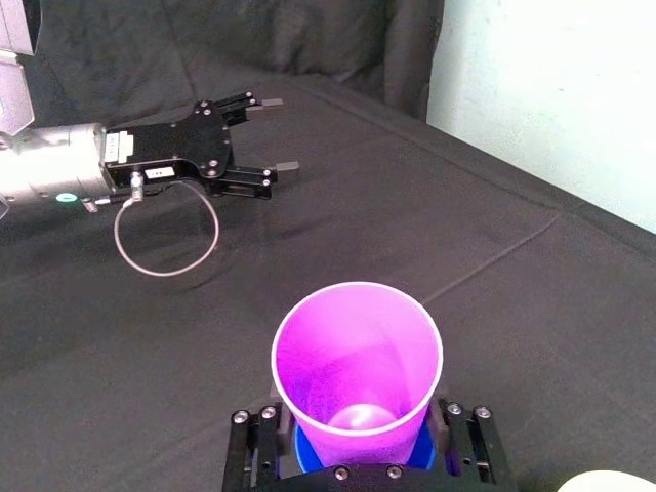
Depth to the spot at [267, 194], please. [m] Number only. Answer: 0.326
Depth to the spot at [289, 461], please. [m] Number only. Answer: 0.239
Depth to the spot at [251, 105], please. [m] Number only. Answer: 0.361
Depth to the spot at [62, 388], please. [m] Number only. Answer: 0.308
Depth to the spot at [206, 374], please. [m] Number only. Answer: 0.308
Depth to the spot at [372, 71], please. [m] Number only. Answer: 0.782
